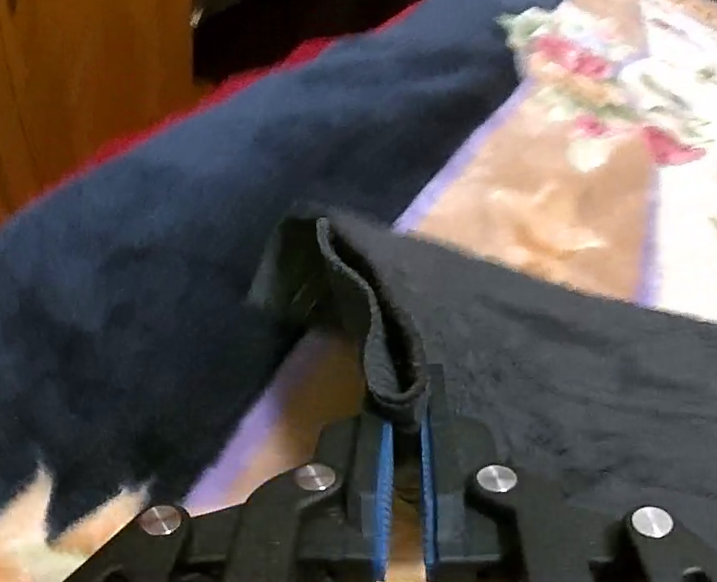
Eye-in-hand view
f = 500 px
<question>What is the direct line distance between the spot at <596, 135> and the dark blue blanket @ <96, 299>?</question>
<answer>around 15.0 inches</answer>
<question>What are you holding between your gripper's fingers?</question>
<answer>The edge of a black cloth</answer>
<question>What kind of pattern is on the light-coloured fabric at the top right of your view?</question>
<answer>It has a floral pattern.</answer>
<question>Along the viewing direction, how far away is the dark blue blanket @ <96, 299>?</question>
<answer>around 7.3 inches</answer>
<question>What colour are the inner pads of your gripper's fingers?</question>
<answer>The inner pads are blue.</answer>
